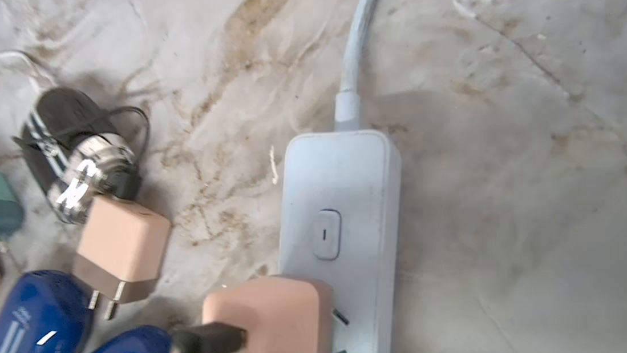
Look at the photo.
Please say whether the grey power strip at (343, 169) appears left or right of the tan adapter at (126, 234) in the photo.
(A) left
(B) right
Answer: (B)
width of the tan adapter less than 7 centimeters?
(A) Yes
(B) No
Answer: (A)
Toward the tan adapter, does the grey power strip need to move up or down in the image?
(A) down
(B) up
Answer: (A)
